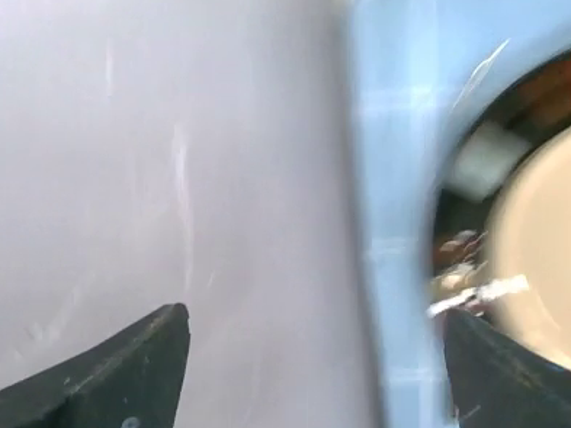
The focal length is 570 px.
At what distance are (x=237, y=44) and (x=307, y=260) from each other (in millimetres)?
123

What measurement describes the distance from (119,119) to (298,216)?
0.14m

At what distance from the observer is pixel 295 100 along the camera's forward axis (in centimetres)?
33.0

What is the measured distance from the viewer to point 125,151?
0.694 ft

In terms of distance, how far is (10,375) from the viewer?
0.16 metres

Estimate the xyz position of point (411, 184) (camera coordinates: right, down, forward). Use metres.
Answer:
(0.070, -0.016, 0.315)

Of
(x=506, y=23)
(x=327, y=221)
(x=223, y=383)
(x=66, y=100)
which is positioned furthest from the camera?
(x=327, y=221)

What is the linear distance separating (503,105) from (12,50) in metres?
0.22

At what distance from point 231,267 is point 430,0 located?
17.2 cm

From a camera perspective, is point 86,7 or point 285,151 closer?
point 86,7

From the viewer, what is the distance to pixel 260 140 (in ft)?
0.97

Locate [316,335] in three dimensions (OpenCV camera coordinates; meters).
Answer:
(0.018, 0.071, 0.329)

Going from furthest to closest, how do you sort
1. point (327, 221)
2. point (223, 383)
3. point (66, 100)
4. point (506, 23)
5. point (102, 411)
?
point (327, 221) > point (506, 23) > point (223, 383) > point (66, 100) > point (102, 411)

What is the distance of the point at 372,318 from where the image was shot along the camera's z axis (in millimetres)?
360

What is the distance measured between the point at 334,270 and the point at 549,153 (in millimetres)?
144

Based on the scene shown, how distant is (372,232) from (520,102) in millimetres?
108

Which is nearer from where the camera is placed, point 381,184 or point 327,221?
point 381,184

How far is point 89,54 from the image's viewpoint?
0.664 feet

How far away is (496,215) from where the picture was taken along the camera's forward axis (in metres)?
0.29

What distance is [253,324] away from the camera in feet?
0.90

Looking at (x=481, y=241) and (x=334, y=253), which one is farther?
(x=334, y=253)

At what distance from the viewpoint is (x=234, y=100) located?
280mm

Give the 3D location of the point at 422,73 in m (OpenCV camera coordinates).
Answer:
(0.073, -0.074, 0.303)
